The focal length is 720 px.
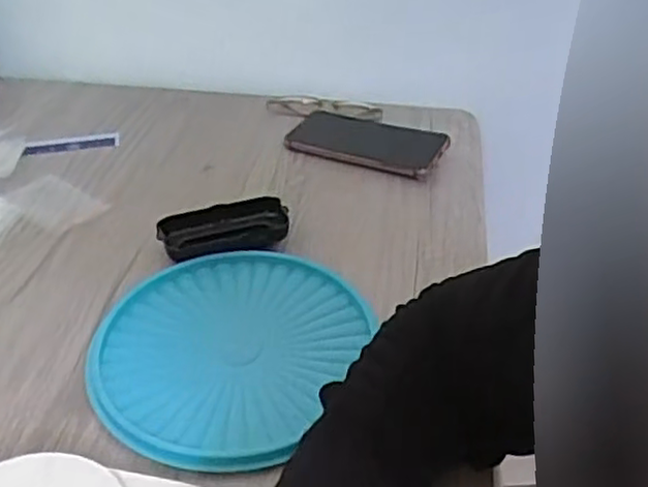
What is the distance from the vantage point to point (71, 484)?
1.337 feet

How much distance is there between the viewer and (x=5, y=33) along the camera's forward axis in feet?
2.982

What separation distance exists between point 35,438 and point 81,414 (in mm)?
32

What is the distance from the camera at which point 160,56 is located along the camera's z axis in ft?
2.975

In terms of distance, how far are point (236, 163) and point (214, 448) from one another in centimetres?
34.9

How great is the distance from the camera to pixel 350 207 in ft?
2.269

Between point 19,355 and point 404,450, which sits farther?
point 19,355

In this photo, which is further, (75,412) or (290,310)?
(290,310)

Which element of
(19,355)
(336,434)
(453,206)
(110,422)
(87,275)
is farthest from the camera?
(453,206)

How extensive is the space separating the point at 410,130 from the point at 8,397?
0.464m

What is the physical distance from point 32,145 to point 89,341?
0.981 feet

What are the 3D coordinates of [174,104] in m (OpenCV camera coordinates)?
(-0.169, -0.157, 0.816)

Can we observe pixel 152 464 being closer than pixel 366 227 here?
Yes

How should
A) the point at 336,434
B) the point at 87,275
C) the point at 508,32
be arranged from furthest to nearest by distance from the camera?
1. the point at 508,32
2. the point at 87,275
3. the point at 336,434

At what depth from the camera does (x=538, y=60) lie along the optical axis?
93.9 cm

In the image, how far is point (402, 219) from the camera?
0.686 m

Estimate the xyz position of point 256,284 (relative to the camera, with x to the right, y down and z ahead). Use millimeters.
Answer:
(-55, 34, 590)

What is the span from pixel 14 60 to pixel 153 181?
0.389m

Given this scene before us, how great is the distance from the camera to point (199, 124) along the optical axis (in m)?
0.784

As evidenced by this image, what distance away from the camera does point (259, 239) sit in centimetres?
62.1

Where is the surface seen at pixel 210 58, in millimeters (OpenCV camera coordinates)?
(-141, -230, 897)

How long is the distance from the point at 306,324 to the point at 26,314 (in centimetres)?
22.0

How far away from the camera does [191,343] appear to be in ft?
1.746
